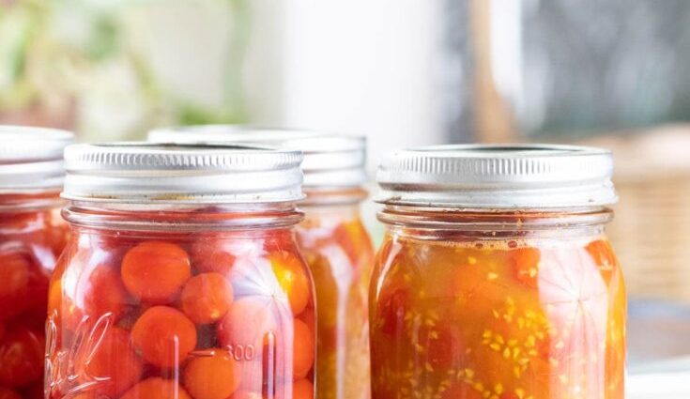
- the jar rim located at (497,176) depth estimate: 50.4cm
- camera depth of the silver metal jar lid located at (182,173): 48.8cm
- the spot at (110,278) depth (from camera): 49.3cm
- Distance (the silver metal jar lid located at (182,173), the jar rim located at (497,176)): 9.7cm
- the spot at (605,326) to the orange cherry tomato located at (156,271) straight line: 14.4cm
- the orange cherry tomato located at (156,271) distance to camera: 48.6cm
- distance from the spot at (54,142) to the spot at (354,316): 12.3cm
